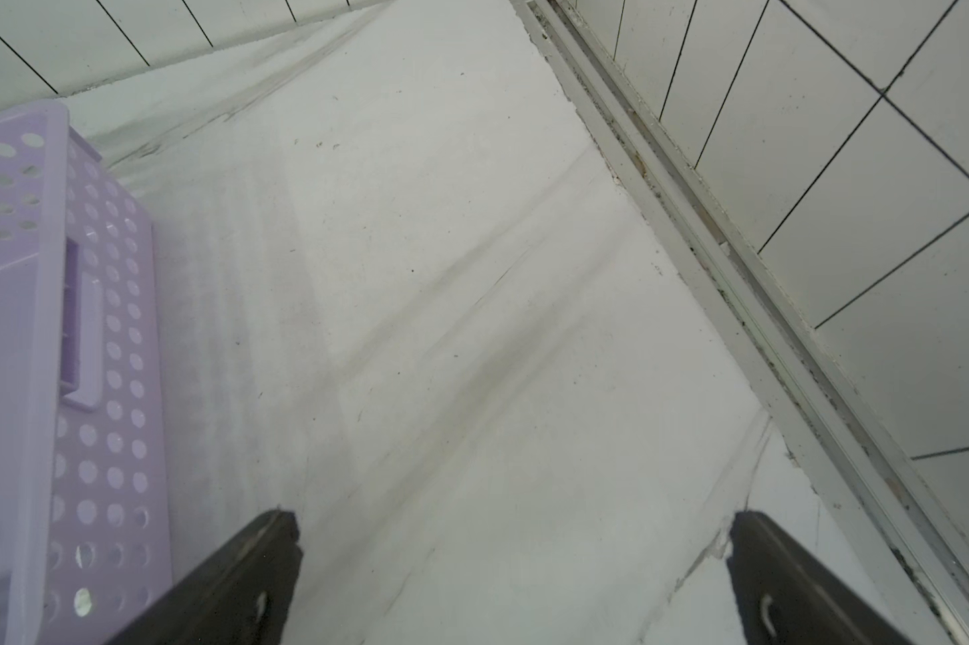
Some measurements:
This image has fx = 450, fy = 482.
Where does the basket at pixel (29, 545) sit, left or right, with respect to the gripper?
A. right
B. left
B.
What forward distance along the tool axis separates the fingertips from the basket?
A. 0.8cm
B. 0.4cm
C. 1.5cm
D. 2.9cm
D.
